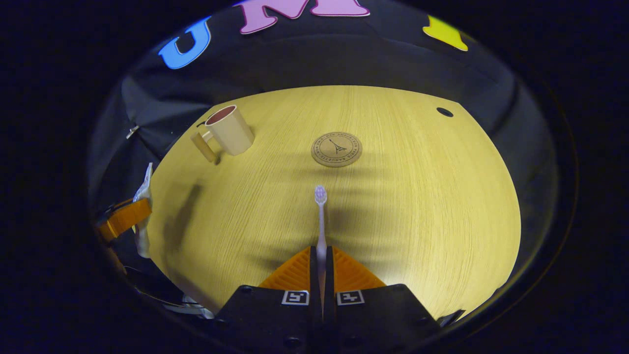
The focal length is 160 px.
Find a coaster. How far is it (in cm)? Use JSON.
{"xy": [337, 146], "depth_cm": 27.4}
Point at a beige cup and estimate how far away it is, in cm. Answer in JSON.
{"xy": [226, 124], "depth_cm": 23.9}
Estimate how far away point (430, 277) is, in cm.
12.6
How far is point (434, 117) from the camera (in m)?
0.30
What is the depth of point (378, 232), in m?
0.18
